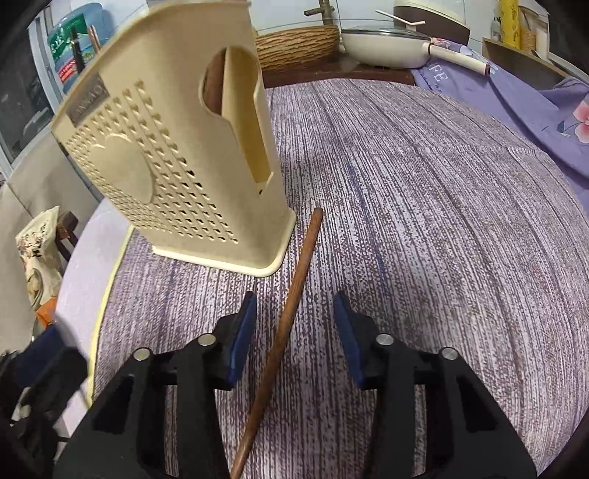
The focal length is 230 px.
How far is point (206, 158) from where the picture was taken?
79mm

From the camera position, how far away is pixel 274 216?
0.144m

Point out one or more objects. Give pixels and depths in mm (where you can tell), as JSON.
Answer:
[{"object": "holder", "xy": [176, 165], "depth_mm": 83}, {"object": "brown wooden chopstick", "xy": [290, 299], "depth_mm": 135}, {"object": "cream pan", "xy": [383, 40]}, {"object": "woven basket", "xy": [294, 44], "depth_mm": 474}]

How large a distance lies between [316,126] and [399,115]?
12.5 cm

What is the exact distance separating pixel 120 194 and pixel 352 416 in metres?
0.194

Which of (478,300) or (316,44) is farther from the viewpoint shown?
(316,44)

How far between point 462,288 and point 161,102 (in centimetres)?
18.5

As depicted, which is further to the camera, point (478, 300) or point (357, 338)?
point (478, 300)

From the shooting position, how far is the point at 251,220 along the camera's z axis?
11.9cm

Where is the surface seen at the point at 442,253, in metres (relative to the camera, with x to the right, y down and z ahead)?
(0.104, 0.011, 0.134)

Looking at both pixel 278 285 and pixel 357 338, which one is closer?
pixel 357 338

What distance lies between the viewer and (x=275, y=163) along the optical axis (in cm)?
13.3

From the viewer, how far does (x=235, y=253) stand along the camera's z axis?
0.141 metres

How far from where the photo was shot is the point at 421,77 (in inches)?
17.25

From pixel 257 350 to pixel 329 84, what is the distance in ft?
1.581

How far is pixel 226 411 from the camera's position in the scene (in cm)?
10.0

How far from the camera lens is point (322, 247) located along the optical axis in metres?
0.158

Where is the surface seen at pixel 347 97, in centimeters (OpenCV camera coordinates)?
(9.2, -24.3, 33.2)
